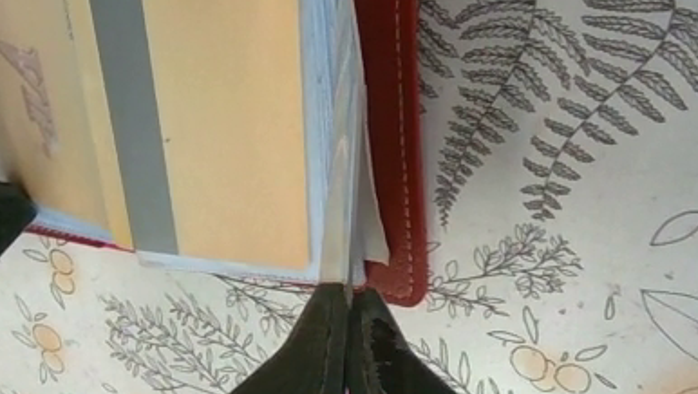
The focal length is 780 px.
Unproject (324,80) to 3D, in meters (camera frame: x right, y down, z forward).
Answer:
(-0.005, -0.025, 0.169)

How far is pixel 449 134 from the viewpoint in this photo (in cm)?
17.2

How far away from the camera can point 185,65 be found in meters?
0.181

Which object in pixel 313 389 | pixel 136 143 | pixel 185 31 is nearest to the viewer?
pixel 313 389

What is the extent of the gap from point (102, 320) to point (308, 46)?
133 millimetres

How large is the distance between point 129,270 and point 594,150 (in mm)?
143

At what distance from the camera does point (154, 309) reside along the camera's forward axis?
239mm

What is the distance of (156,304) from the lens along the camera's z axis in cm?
23.8

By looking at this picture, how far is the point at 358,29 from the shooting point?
16.8cm

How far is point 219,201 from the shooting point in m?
0.196

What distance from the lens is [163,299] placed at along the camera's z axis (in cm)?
23.5

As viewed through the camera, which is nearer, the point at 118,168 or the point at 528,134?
the point at 528,134

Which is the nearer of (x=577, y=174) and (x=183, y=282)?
(x=577, y=174)

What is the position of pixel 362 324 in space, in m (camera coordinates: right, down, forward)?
(0.002, 0.020, 0.120)

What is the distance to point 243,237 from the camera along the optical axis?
7.82 inches

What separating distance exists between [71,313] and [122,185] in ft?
0.235

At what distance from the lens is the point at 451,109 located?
0.169 metres

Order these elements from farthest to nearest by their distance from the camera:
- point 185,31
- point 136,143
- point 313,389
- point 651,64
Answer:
point 136,143 → point 185,31 → point 651,64 → point 313,389

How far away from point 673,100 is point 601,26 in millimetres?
20

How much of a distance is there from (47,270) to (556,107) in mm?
175

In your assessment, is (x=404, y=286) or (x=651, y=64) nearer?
(x=651, y=64)

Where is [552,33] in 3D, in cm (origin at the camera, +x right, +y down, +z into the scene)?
(4.0, -3.2, 15.4)

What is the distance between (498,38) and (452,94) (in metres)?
0.016
